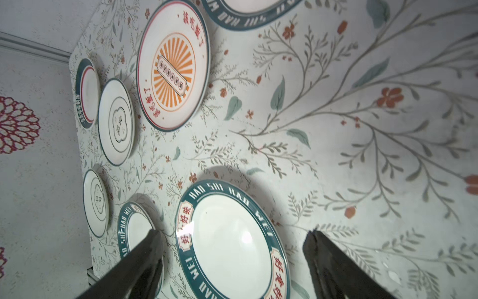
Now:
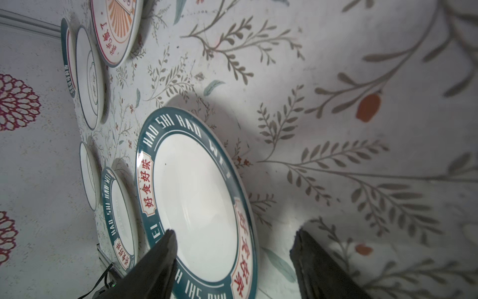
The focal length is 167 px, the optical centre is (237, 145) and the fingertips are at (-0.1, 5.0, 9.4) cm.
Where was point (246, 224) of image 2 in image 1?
[282, 266]
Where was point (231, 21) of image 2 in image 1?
[272, 139]
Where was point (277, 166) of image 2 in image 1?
[299, 230]
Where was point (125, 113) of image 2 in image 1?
[158, 160]
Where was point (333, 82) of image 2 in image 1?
[333, 195]
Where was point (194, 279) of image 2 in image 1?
out of view
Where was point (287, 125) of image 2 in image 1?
[307, 209]
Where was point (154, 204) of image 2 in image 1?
[190, 241]
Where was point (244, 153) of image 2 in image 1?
[276, 218]
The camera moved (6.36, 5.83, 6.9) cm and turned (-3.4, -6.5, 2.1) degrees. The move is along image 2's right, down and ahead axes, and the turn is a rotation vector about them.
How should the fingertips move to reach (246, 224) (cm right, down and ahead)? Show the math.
In image 1: (282, 266)
Lens distortion: small
Without the rotation = (282, 266) rotated by (3.4, 6.5, -2.1) degrees = (305, 254)
Parallax in x = 305 - 246 = 59 px
Pixels from centre = 305 - 237 = 68 px
Depth = (focal length * move right - pixels from centre * move ahead) / parallax = (167 * 6.36 - 68 * 6.9) / 59 = (1062.12 - 469.2) / 59 = 592.92 / 59 = 10.0 cm
Right of the camera ~ 0.5 cm
Down from the camera ~ 4.4 cm
From the fingertips = (right, down, depth) - fingertips = (0.5, 4.4, 10.0) - (-0.1, 5.0, 9.4) = (0.6, -0.6, 0.6) cm
Is that point where the fingertips would close? maybe
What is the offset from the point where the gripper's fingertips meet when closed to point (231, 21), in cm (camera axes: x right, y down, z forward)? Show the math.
In image 1: (272, 139)
Lens distortion: small
Without the rotation = (272, 139) rotated by (3.4, 6.5, -2.1) degrees = (292, 127)
Parallax in y = 127 - 21 = 106 px
Pixels from centre = 127 - 145 = -18 px
Depth = (focal length * move down - pixels from centre * move ahead) / parallax = (167 * 5.83 - (-18) * 6.9) / 106 = (973.61 - (-124.2)) / 106 = 1097.81 / 106 = 10.4 cm
Right of the camera ~ -0.4 cm
Down from the camera ~ -7.2 cm
From the fingertips = (right, down, depth) - fingertips = (-0.4, -7.2, 10.4) - (-0.1, 5.0, 9.4) = (-0.3, -12.2, 1.0) cm
Is that point where the fingertips would close? no
